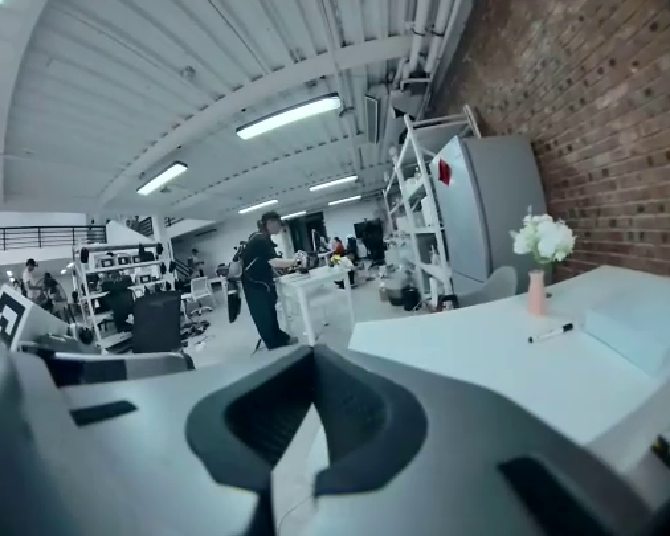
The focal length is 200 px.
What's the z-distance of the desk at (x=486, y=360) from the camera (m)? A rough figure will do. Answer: Roughly 0.41 meters from the viewpoint.
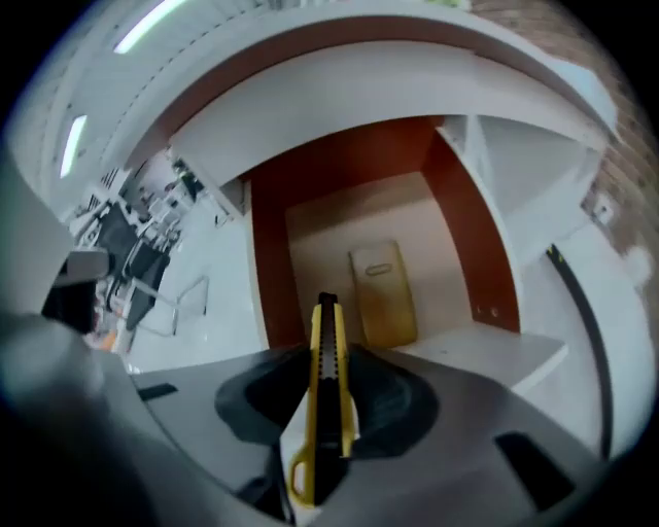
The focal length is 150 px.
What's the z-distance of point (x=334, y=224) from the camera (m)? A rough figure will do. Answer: Roughly 0.27 meters from the viewpoint.
